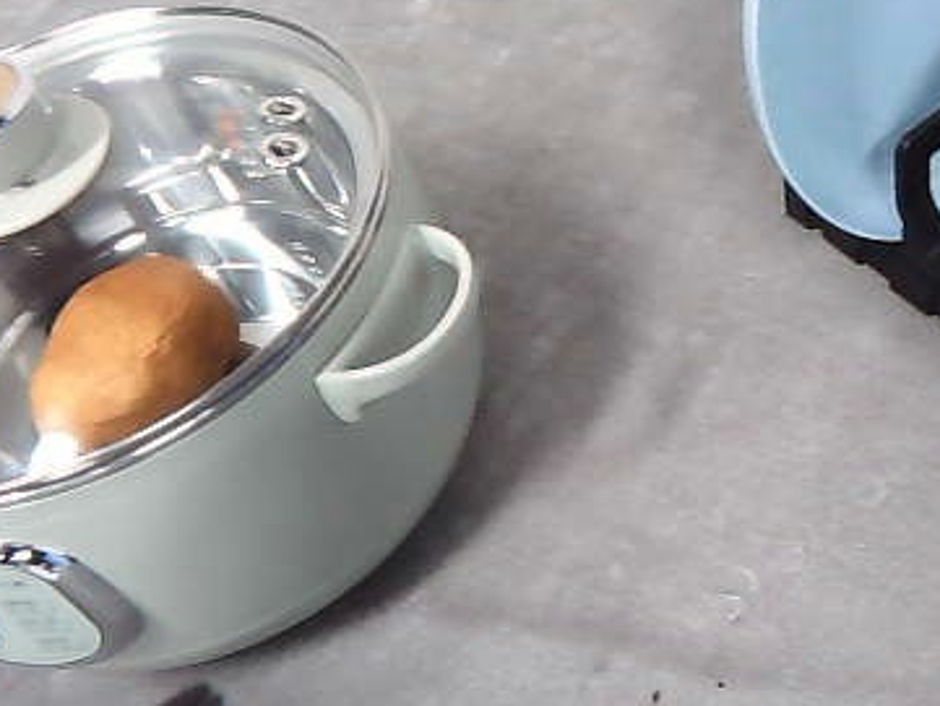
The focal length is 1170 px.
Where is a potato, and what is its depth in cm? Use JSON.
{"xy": [144, 337], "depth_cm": 44.2}
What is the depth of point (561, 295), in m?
0.553
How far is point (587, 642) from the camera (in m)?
0.443
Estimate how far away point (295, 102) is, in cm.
46.8
